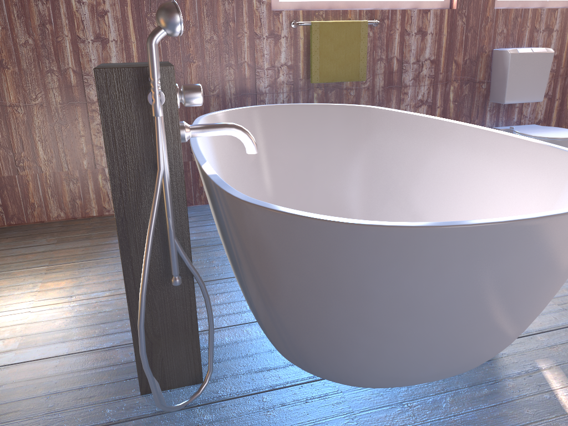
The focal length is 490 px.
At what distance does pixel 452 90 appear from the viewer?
343 cm

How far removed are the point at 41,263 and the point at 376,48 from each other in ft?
7.71

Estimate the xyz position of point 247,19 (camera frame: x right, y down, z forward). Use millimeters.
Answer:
(-219, -1148, 2920)

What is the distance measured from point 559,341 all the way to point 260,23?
2.29 metres

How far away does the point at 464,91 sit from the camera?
3454 mm

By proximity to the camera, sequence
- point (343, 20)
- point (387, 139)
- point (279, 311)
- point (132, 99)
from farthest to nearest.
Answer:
point (343, 20), point (387, 139), point (279, 311), point (132, 99)

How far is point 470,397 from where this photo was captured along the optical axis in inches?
57.2

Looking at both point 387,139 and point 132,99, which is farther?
point 387,139

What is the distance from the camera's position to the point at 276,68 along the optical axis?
120 inches

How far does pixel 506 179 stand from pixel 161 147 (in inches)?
50.6

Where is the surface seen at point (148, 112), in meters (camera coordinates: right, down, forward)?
(-0.34, -0.25, 1.24)

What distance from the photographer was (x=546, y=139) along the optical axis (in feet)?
10.1

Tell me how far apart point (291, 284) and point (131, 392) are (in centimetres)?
68

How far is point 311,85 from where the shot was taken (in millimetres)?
3149

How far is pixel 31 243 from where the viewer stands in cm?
264

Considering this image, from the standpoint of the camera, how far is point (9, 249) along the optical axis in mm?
2569

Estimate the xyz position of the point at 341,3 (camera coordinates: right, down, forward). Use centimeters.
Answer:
(37, -132, 310)

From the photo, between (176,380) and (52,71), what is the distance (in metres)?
2.03

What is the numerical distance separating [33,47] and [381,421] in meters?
2.56

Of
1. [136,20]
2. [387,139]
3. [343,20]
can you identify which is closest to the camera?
[387,139]

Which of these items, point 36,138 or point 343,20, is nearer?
point 36,138

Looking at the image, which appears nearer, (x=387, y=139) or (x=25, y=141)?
(x=387, y=139)

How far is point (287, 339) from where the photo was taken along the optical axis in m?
1.40
